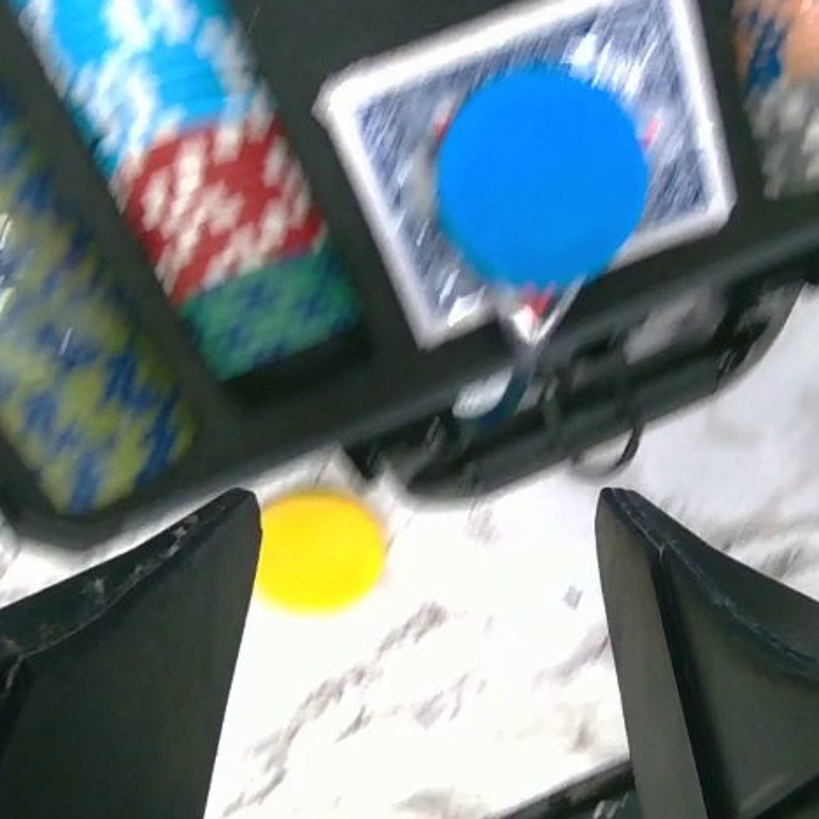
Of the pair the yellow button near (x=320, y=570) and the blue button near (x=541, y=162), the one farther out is the yellow button.
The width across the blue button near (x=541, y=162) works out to 1.9 inches.
